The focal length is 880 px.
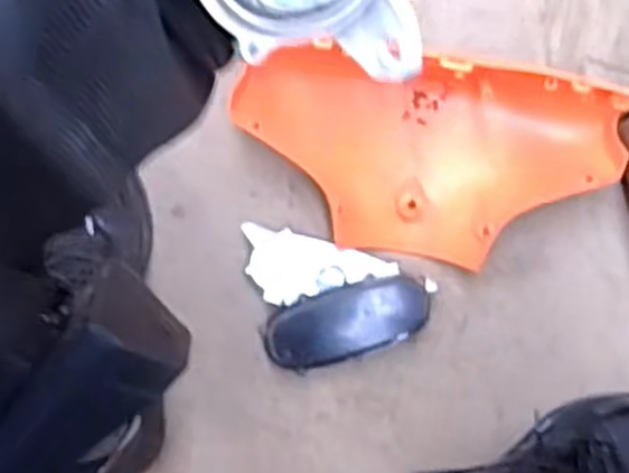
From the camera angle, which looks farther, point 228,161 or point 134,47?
point 228,161

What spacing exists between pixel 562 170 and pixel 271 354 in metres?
0.27

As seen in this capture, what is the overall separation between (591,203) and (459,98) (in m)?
0.14

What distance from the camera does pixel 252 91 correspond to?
0.67 metres

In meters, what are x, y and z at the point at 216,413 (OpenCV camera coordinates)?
(-0.078, 0.139, 0.703)

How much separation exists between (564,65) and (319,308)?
0.28 metres

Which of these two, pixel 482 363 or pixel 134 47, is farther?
pixel 482 363

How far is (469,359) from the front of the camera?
72.4 cm

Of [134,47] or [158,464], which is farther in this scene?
[158,464]

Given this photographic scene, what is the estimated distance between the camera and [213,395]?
70.2 centimetres

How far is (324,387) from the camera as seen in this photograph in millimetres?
704

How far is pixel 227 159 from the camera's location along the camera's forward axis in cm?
69.5

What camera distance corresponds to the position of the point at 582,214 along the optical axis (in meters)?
0.72

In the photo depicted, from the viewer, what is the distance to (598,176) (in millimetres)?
682

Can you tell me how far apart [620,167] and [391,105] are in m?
0.18

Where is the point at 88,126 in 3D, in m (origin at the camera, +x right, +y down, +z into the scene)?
(-0.045, -0.022, 0.174)

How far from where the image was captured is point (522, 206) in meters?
0.69

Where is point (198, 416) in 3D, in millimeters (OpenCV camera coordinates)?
(-92, 142, 702)

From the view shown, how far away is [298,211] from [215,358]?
13.4cm

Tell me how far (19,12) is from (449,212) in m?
0.57

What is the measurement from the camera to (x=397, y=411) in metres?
0.71
